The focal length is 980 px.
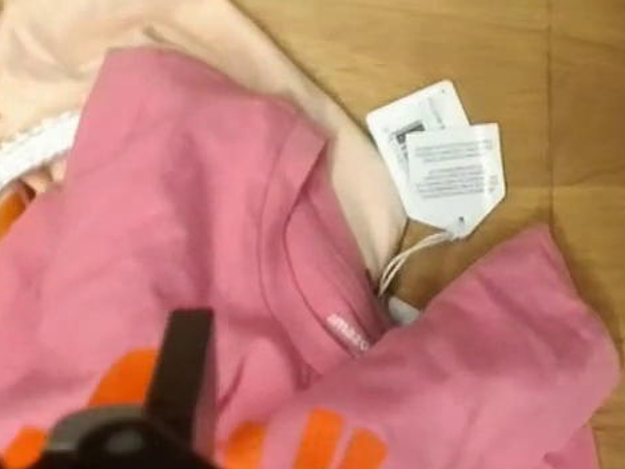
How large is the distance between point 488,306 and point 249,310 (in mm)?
76

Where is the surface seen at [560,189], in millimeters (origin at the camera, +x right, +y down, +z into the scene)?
(86, -16, 343)

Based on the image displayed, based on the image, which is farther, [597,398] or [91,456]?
[597,398]

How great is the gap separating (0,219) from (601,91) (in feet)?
0.69

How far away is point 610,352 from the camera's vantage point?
32.8 centimetres

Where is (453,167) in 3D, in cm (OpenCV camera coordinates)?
(4.9, -2.4, 34.4)

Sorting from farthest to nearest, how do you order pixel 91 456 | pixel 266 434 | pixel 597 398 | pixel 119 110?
pixel 597 398
pixel 119 110
pixel 266 434
pixel 91 456

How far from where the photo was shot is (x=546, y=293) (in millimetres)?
320

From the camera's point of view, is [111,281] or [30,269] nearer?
[111,281]

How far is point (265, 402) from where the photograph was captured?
29.6 cm

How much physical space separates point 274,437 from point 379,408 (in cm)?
3.1

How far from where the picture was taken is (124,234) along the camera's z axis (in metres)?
0.30

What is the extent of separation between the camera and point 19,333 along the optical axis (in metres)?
0.32

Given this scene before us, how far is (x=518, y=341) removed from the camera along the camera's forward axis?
307 mm

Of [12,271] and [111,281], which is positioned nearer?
[111,281]

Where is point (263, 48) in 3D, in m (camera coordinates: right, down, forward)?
(-0.017, -0.064, 0.336)

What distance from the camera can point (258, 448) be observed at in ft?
0.91

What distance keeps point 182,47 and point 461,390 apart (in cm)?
14.8

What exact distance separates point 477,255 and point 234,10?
0.399 ft

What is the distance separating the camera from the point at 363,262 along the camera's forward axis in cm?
33.8

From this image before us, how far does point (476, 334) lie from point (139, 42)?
0.14 meters

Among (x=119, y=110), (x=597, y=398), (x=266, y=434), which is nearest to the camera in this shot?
(x=266, y=434)

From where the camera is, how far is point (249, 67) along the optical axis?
1.101 ft
